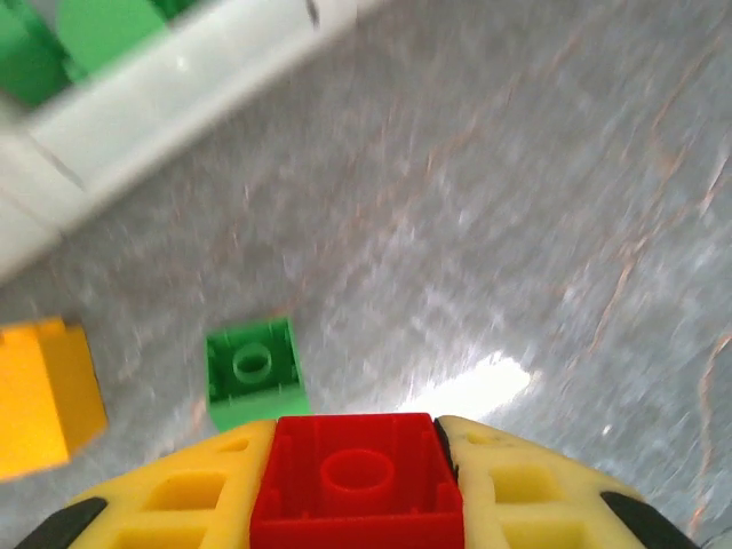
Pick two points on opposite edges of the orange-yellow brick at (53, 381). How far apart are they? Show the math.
Actual span ≈ 4.8 cm
Edge pixels: (53, 319), (53, 467)
Apparent span = 467 − 319 = 148 px
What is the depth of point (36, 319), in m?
0.16
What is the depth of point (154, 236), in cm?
16.8
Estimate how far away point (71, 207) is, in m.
0.13
